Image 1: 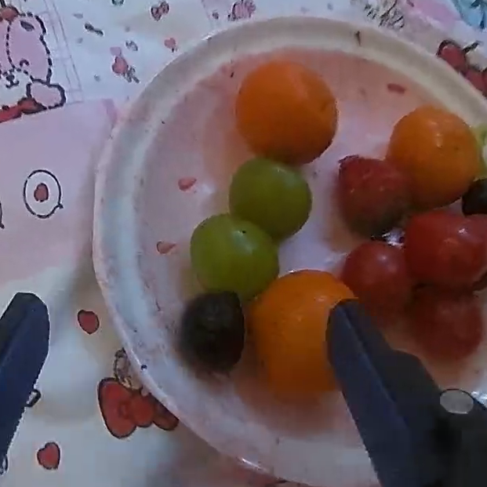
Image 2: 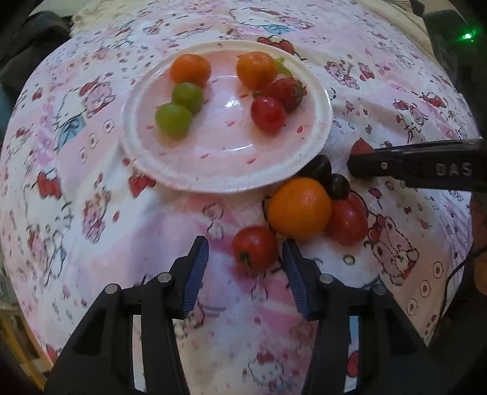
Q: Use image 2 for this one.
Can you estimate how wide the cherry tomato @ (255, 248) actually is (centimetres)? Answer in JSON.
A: {"result_cm": 2.9}
